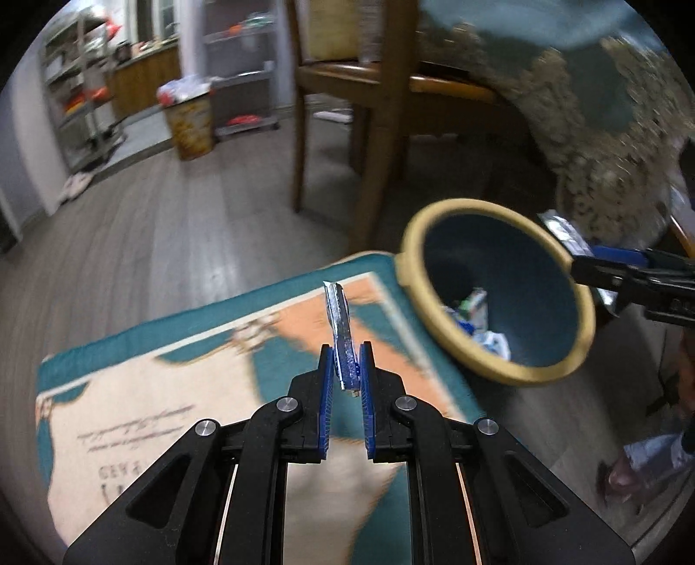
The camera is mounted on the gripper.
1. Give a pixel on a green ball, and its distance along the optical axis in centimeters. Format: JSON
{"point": null, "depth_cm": null}
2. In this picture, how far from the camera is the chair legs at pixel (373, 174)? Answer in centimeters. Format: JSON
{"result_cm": 37.2}
